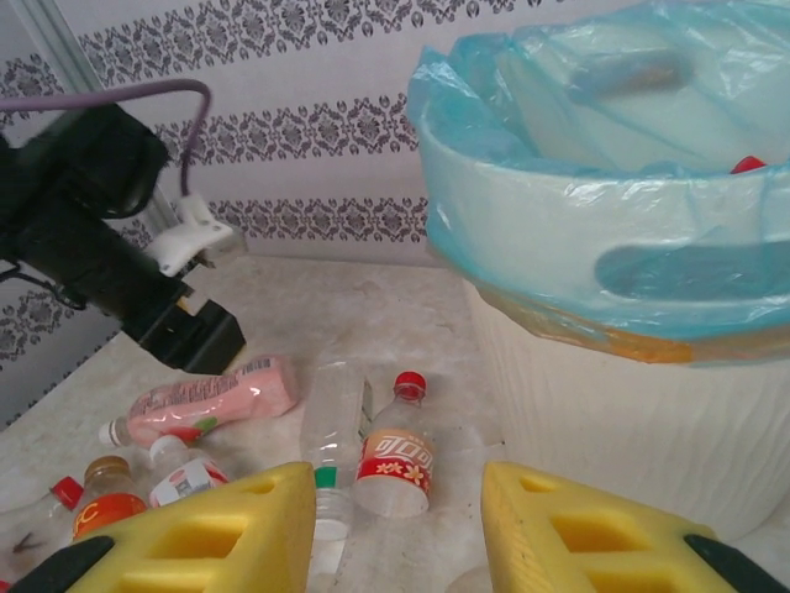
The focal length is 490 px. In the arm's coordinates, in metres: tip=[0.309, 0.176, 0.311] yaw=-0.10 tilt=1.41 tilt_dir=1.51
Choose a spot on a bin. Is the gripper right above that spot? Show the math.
Bin: at (593, 358)
Spot straight below the gripper: below the image
Gap right in the image ~ 0.076 m
Gap up in the image ~ 0.118 m
Image right, in the arm's axes = (cos(yaw), sin(yaw)) = (cos(-0.10), sin(-0.10)) = (0.995, -0.100)
Image up, in the arm's axes = (-sin(yaw), cos(yaw)) = (0.100, 0.995)
Move = gap right * image right + gap up * image up = 0.076 * (0.995, -0.100) + 0.118 * (0.100, 0.995) = (0.087, 0.110) m
New position = tip + move = (0.309, 0.176) + (0.087, 0.110) = (0.396, 0.286) m
Distance to move = sqrt(0.087**2 + 0.110**2) = 0.140 m
Lined up (within 0.02 m)? 0.140 >= 0.02, so no
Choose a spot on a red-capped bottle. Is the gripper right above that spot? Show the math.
Red-capped bottle: at (398, 446)
Spot straight below the gripper: below the image
Gap right in the image ~ -0.053 m
Gap up in the image ~ 0.197 m
Image right, in the arm's axes = (cos(yaw), sin(yaw)) = (cos(-0.10), sin(-0.10)) = (0.995, -0.100)
Image up, in the arm's axes = (-sin(yaw), cos(yaw)) = (0.100, 0.995)
Move = gap right * image right + gap up * image up = -0.053 * (0.995, -0.100) + 0.197 * (0.100, 0.995) = (-0.033, 0.201) m
New position = tip + move = (0.309, 0.176) + (-0.033, 0.201) = (0.276, 0.377) m
Distance to move = sqrt((-0.033)**2 + 0.201**2) = 0.204 m
Lined up (within 0.02 m)? 0.204 >= 0.02, so no
